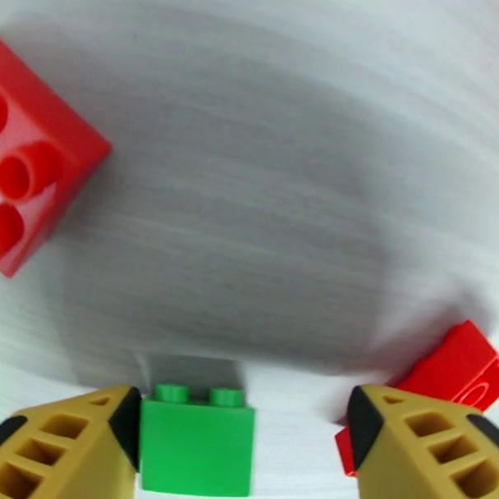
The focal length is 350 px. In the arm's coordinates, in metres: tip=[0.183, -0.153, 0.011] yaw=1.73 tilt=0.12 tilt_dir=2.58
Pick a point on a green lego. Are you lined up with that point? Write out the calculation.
Green lego: at (197, 451)
Spot straight below the gripper: (241, 415)
Offset right in the image ≈ -0.013 m
Offset up in the image ≈ 0.002 m
Image right, in the arm's axes = (cos(yaw), sin(yaw)) = (cos(1.73), sin(1.73)) = (-0.159, 0.987)
Image up, in the arm's axes = (-sin(yaw), cos(yaw)) = (-0.987, -0.159)
Move = offset right × image right + offset up × image up = -0.013 × (-0.159, 0.987) + 0.002 × (-0.987, -0.159) = (0.000, -0.013) m
New position = tip + move = (0.183, -0.153) + (0.000, -0.013) = (0.183, -0.166) m
Length of the move = √(0.000² + (-0.013)²) = 0.013 m
Lined up (within 0.02 m)? 0.013 < 0.02, so yes
